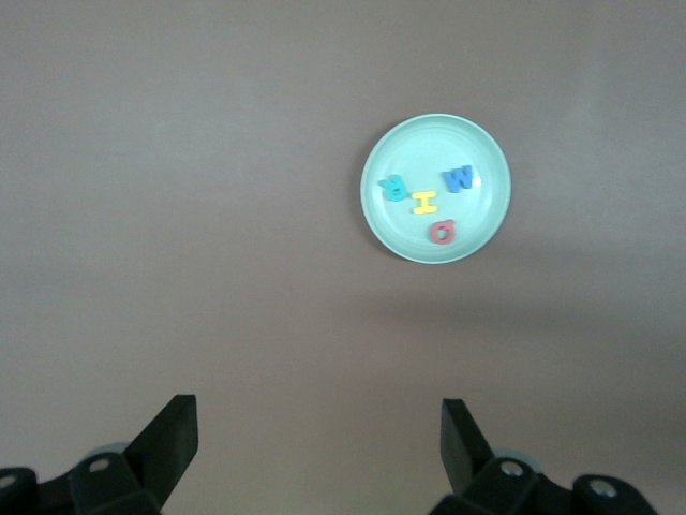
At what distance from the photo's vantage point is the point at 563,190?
1.913 feet

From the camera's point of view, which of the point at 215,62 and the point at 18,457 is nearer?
the point at 215,62

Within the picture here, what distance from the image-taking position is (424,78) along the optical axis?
1.825 feet

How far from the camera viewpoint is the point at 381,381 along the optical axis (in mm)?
633

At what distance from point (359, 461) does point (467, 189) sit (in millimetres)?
450

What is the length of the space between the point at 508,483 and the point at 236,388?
59.0cm

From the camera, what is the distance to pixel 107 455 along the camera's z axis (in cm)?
10.8

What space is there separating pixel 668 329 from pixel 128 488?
2.470 ft

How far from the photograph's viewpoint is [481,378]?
0.63 meters

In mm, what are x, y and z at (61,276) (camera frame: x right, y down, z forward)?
(-416, 21, 601)

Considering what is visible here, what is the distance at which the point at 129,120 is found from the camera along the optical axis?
22.17 inches

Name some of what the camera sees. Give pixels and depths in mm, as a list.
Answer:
- mint green plate (482, 230): 575 mm

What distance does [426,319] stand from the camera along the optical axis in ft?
2.02

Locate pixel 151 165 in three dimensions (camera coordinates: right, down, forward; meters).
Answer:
(-0.271, -0.134, 0.574)

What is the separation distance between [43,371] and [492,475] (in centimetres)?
73.2

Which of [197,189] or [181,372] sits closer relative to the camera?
[197,189]

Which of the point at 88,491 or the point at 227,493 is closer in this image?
the point at 88,491

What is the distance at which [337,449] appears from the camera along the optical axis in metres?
0.65
